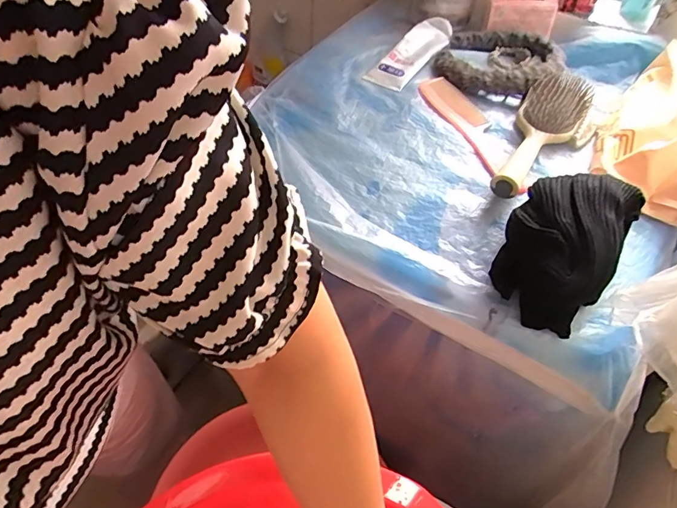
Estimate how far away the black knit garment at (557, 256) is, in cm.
43.2
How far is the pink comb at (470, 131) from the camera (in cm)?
55.8
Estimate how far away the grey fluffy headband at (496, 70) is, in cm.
63.0
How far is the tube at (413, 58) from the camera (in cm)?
65.2
